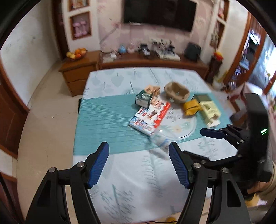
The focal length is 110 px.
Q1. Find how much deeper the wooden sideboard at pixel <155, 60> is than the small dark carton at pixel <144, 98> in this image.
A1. 891 millimetres

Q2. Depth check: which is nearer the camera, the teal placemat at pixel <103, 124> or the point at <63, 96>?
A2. the teal placemat at pixel <103, 124>

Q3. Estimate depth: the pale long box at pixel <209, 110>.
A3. 362 millimetres

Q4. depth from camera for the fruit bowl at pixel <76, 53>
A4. 937 millimetres

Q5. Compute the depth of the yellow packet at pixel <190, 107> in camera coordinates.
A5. 358 millimetres

